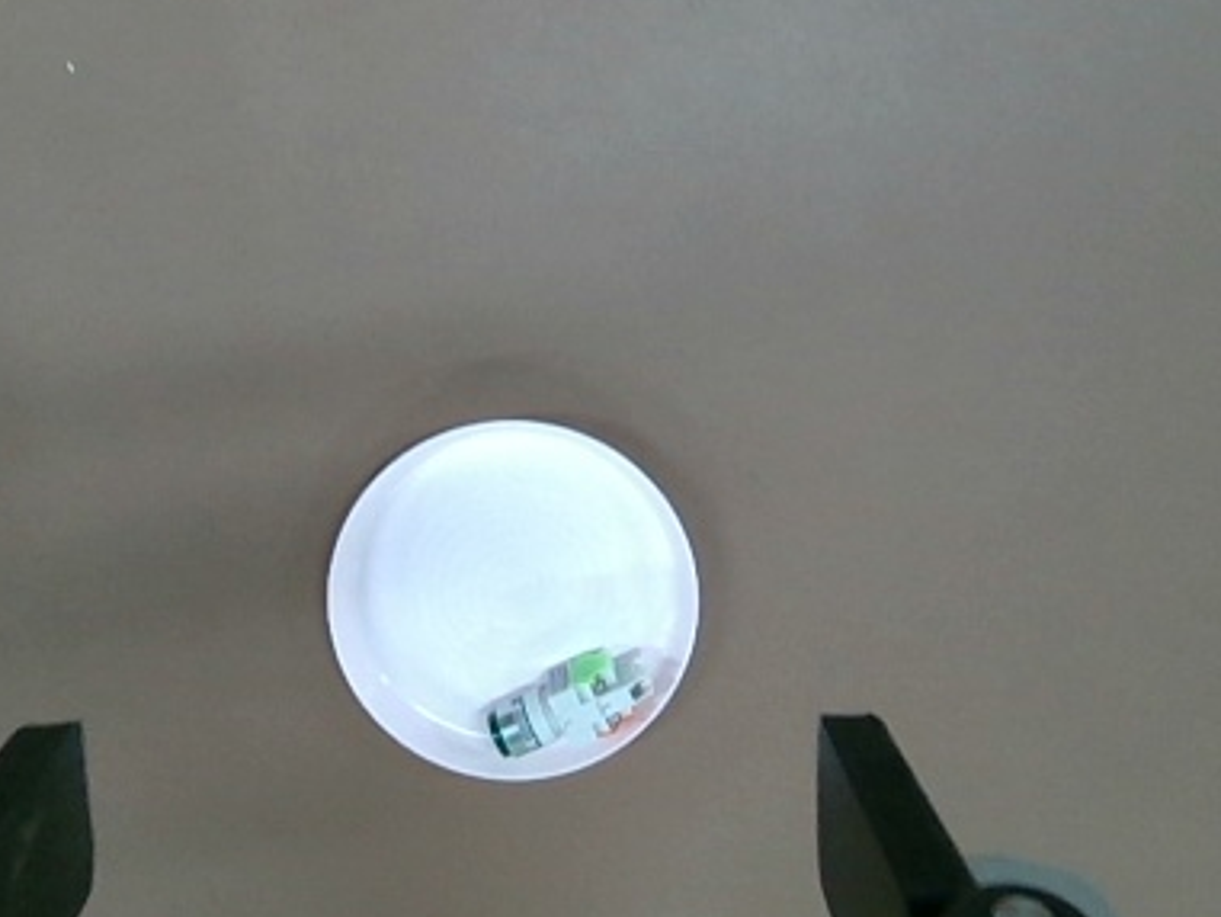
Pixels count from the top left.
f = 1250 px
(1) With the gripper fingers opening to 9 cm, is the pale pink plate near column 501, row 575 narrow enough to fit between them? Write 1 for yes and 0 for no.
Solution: 0
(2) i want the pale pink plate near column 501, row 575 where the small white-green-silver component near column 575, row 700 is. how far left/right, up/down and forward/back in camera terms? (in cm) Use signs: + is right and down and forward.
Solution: (4, 6, -2)
